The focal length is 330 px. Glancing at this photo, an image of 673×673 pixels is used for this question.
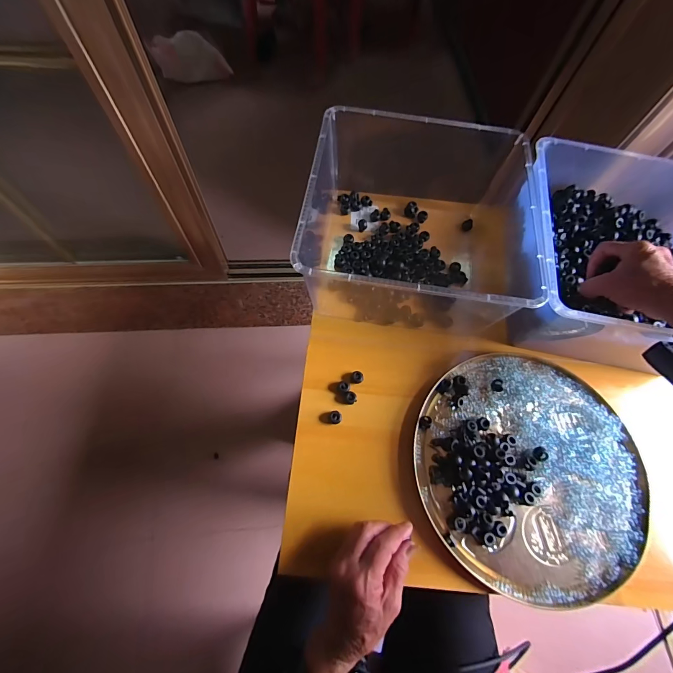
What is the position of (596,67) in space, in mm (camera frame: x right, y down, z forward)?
(435, -449, 552)

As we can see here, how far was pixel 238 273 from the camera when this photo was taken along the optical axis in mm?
1112

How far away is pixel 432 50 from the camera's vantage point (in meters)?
1.390

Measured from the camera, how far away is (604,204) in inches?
20.22

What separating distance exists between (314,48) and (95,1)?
1316 mm

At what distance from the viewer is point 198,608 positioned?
0.887 meters

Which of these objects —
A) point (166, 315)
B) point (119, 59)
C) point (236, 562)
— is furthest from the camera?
point (166, 315)

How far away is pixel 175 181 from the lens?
0.731m

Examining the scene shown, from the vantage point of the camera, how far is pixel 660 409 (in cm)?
50.0

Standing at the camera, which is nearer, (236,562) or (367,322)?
(367,322)

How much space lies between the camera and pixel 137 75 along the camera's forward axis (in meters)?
0.544

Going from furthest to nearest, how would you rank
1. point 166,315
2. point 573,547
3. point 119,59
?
1. point 166,315
2. point 119,59
3. point 573,547

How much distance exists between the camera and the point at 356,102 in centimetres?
138.0

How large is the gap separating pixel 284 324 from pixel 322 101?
1.060 meters

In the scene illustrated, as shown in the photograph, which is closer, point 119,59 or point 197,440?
point 119,59

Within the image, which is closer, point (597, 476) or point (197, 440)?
point (597, 476)

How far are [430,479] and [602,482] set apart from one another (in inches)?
8.57

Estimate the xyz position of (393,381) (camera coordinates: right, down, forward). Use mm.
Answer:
(81, 64, 471)

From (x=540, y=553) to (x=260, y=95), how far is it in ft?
5.813

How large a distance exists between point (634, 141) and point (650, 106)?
4.5cm

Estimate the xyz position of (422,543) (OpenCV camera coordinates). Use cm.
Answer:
(10.3, 24.6, 39.4)

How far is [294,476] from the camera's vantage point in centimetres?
41.6

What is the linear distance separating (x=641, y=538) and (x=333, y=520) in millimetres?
371
